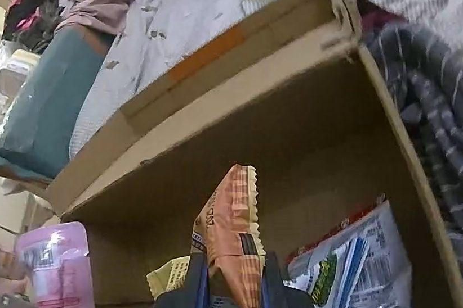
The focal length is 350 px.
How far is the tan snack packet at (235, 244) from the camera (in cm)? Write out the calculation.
Actual size ≈ 2.3 cm
Edge pixels: (202, 248), (261, 241)
Apparent size = √((261 - 202)² + (248 - 241)²) = 59 px
Distance from the camera = focal length × actual size / apparent size = 350 × 2.3 / 59 = 13.6 cm
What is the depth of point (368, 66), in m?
0.161
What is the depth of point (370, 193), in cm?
24.1
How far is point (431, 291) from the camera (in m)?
0.191
